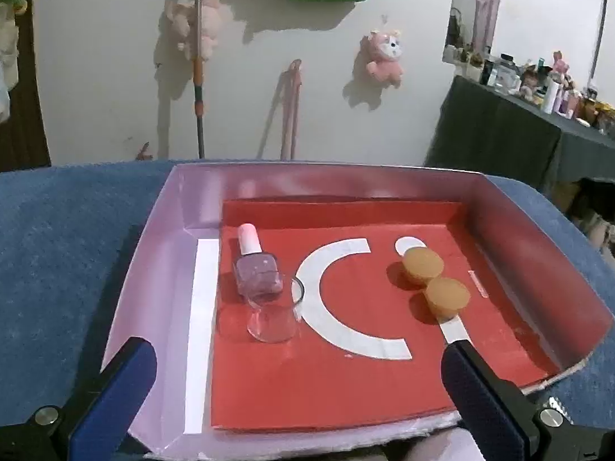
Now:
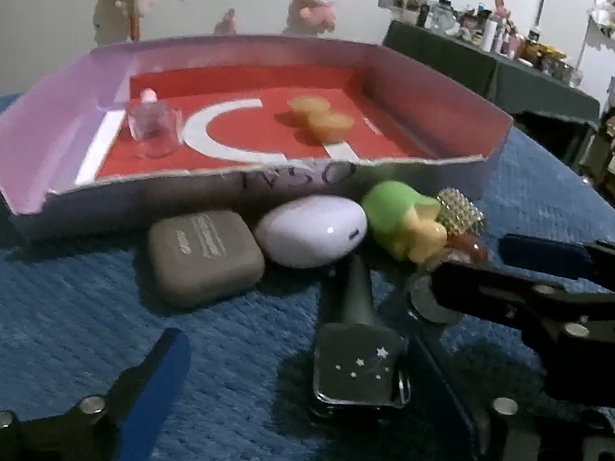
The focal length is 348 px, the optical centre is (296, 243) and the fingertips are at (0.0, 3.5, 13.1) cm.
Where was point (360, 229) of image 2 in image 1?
out of view
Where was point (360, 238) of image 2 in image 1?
out of view
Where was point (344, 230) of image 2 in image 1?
out of view
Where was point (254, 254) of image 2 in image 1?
out of view
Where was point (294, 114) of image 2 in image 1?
[407, 275]
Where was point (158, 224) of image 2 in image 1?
out of view
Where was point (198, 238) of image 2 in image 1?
out of view
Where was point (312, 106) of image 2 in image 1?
[426, 270]
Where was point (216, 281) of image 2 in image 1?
out of view
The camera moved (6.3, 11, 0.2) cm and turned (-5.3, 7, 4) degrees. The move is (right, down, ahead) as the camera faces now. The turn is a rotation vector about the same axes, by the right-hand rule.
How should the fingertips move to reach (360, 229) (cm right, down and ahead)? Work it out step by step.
In image 1: out of view, so can't triangulate
Estimated depth: about 15.9 cm
Right of the camera = (x - centre x) * depth / focal length = (360 - 296) * 15.9 / 348 = 2.9 cm
Down from the camera = (y - centre y) * depth / focal length = (229 - 243) * 15.9 / 348 = -0.6 cm
Offset = (right, down, depth) - fingertips = (2.9, -0.6, 15.9) - (0.0, 3.5, 13.1) = (2.9, -4.1, 2.8) cm
Between the fingers? no
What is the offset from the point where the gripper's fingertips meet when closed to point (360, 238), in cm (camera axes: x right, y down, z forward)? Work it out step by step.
In image 1: out of view, so can't triangulate
Estimated depth: about 15.9 cm
Right of the camera = (x - centre x) * depth / focal length = (360 - 296) * 15.9 / 348 = 2.9 cm
Down from the camera = (y - centre y) * depth / focal length = (238 - 243) * 15.9 / 348 = -0.2 cm
Offset = (right, down, depth) - fingertips = (2.9, -0.2, 15.9) - (0.0, 3.5, 13.1) = (2.9, -3.7, 2.8) cm
Between the fingers? no
